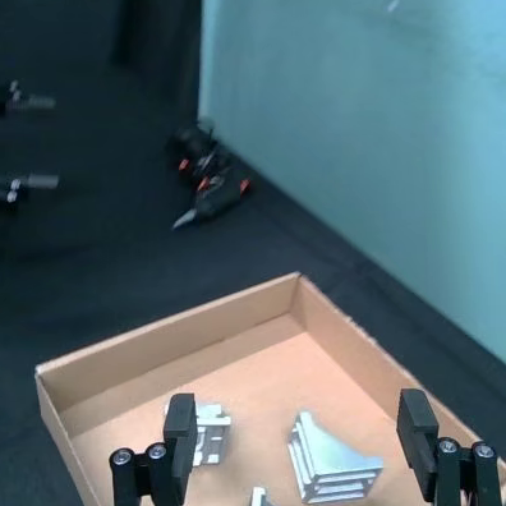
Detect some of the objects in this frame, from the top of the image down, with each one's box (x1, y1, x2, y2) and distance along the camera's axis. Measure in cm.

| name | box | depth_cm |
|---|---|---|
| black orange tool | [167, 125, 229, 185] | 53.7 |
| black orange tool | [172, 167, 252, 229] | 50.7 |
| silver metal bracket | [193, 404, 231, 466] | 27.6 |
| silver metal bracket | [289, 411, 383, 503] | 27.0 |

